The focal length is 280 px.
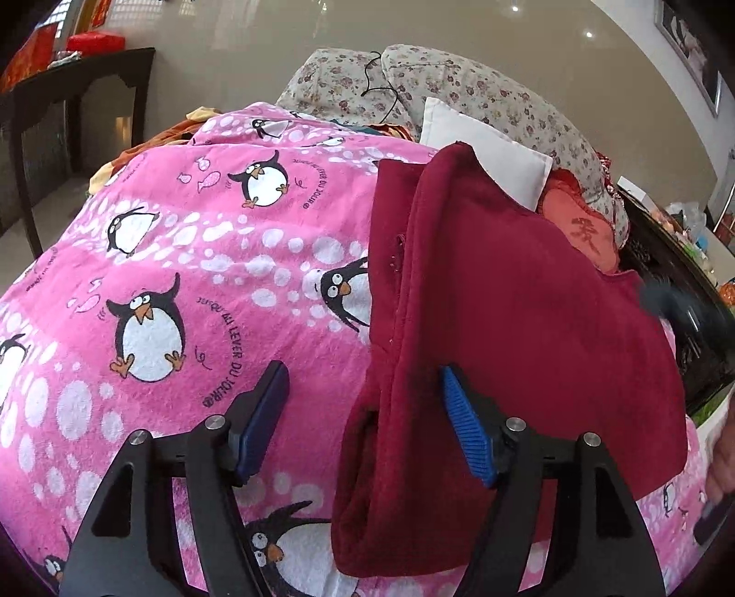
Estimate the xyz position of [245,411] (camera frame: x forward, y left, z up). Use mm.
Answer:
(78, 37, -36)

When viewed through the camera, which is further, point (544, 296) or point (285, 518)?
point (544, 296)

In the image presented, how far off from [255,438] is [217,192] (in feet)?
0.572

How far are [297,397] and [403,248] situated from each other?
3.71 inches

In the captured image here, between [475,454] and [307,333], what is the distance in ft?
0.302

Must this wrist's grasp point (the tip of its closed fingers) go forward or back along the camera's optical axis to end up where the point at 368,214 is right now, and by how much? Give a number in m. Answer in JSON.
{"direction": "forward", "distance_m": 0.043}

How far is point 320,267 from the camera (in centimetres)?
15.7

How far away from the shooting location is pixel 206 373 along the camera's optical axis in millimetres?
98

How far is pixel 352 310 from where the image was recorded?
0.151 m

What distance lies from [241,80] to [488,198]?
1.373 meters

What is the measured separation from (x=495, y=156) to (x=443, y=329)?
28.91 inches

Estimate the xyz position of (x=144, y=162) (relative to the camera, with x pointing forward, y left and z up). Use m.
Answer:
(0.184, 0.209, 0.129)

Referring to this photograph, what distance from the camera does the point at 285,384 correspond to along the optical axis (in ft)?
0.351

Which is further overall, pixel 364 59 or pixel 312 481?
pixel 364 59

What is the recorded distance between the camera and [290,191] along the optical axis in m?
0.175

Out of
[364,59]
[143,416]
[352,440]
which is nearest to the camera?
[143,416]

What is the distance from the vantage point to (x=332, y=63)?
1.999 ft

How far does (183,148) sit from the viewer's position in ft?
0.640

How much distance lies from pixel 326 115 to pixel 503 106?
1.775ft

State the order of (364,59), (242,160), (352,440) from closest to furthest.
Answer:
(352,440), (242,160), (364,59)

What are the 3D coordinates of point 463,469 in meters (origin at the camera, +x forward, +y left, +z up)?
(0.099, -0.043, -0.074)

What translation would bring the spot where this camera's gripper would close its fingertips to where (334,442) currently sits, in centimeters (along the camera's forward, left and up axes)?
(-2.7, 1.2, -2.4)

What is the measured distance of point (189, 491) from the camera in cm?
4.5

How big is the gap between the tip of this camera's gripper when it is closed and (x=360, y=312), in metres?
0.034

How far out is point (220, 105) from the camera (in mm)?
1023

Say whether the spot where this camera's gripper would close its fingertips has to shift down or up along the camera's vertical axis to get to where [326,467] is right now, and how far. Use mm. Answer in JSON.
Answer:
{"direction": "down", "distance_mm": 32}
